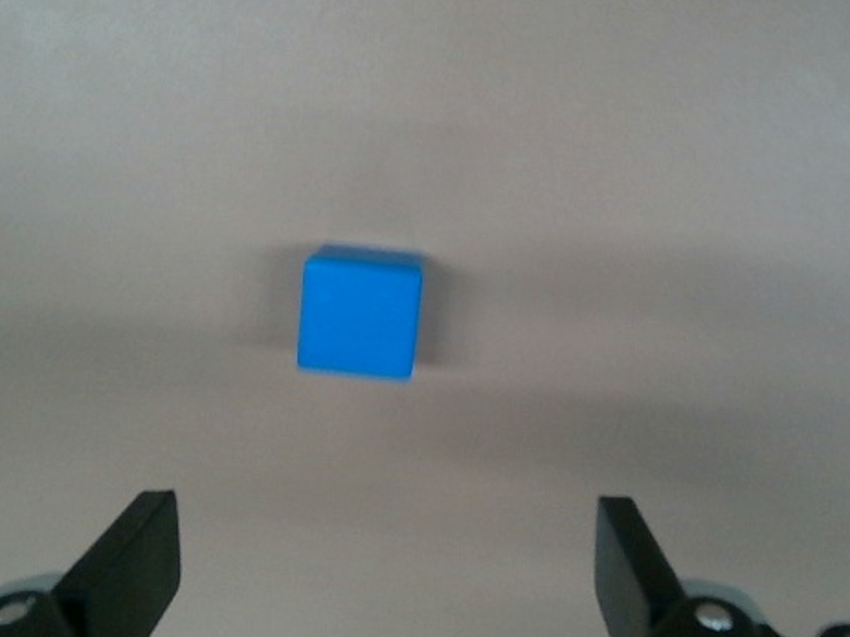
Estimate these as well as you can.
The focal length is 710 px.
Prompt: 100 mm of clearance, enough for the blue block at (x=360, y=312)? (yes/no)
Response: yes

Prompt: What's the distance from my viewpoint to the blue block at (x=360, y=312) in millimetres?
Response: approximately 305 mm

